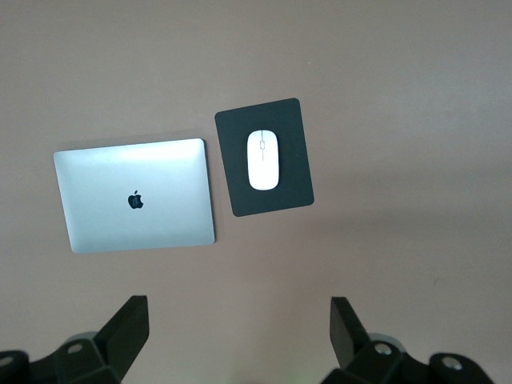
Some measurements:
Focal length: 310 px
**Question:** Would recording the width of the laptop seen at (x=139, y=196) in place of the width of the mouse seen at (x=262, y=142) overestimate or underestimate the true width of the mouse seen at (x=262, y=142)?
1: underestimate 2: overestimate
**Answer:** 2

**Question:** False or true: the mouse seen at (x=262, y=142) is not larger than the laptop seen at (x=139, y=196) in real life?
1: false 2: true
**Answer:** 2

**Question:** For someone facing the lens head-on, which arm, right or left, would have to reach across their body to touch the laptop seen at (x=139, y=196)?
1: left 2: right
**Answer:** 1

